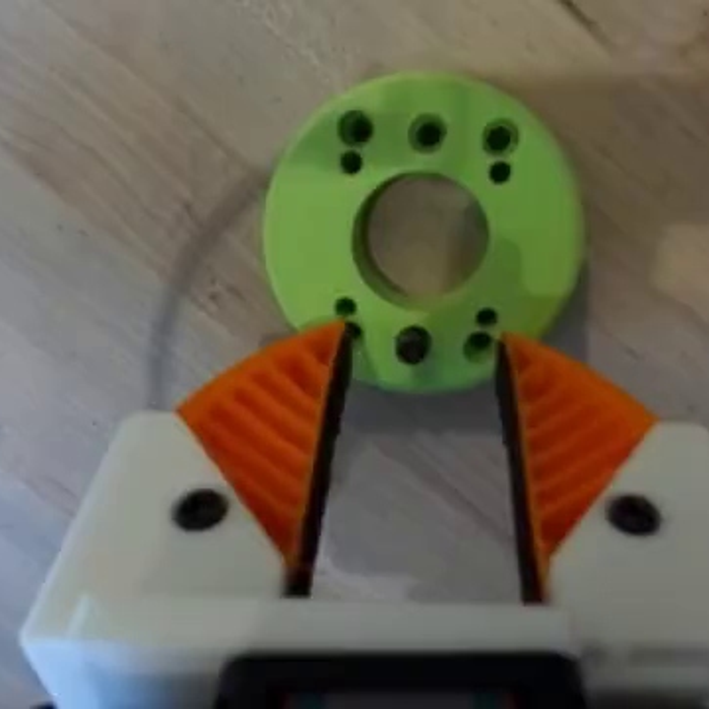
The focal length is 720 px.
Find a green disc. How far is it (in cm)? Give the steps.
Location: (416, 125)
Edges: (302, 128), (546, 328)
Size in the image = √((546 - 302)² + (328 - 128)²) = 315 px
Actual size ≈ 8.8 cm
Distance = focal length × actual size / size in the image = 720 × 8.8 / 315 = 20.1 cm
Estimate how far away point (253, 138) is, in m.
0.22
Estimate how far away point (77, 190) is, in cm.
22.3
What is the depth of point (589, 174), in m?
0.21
